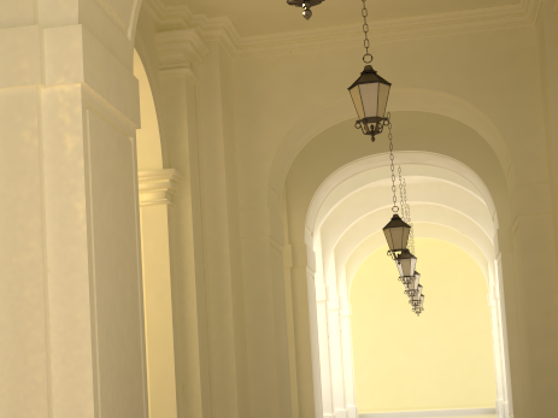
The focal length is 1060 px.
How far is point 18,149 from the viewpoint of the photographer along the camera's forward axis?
24.3ft

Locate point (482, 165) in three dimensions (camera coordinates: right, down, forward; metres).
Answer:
(3.77, -0.79, 20.02)

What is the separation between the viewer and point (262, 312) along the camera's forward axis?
15.7 metres

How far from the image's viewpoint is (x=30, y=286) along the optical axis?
7.25 metres

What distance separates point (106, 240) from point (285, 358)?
9.02m

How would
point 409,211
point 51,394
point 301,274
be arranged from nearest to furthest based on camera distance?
point 51,394
point 301,274
point 409,211

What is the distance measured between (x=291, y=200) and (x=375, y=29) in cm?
531

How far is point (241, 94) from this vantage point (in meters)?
16.2

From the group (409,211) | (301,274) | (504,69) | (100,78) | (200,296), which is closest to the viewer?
(100,78)

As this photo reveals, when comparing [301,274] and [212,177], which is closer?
[212,177]

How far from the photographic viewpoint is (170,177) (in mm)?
13866

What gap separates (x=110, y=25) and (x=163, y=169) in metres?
5.56

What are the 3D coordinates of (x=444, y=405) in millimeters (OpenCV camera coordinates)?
(6383, 7630, 40998)

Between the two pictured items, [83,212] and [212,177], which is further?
[212,177]

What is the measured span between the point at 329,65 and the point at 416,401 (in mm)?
27262

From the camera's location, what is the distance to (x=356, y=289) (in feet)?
138

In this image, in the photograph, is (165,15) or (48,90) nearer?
(48,90)

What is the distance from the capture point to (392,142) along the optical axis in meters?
20.4

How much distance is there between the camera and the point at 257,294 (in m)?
15.7

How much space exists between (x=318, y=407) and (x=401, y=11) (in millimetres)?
8353

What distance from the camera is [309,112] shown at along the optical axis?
16.0m

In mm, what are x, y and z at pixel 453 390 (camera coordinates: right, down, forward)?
(6751, 7068, 41040)

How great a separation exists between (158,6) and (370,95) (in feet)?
12.5
